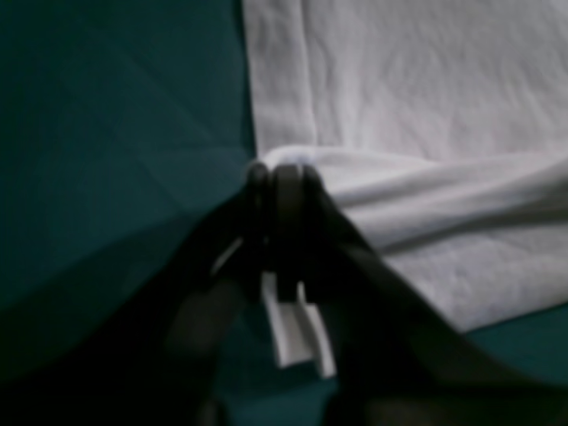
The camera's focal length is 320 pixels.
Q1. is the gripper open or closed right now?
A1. it looks closed, with its tips pinched together.

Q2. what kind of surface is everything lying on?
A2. it's a plain, dark teal surface.

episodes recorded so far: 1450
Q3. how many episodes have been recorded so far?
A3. 1450 episodes

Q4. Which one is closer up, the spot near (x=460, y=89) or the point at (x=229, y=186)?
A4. the point at (x=229, y=186)

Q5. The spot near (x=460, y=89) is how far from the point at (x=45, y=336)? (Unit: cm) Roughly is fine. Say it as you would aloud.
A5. twenty-three centimetres

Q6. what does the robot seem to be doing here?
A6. it seems to be handling a piece of pale fabric, maybe to fold or straighten it.

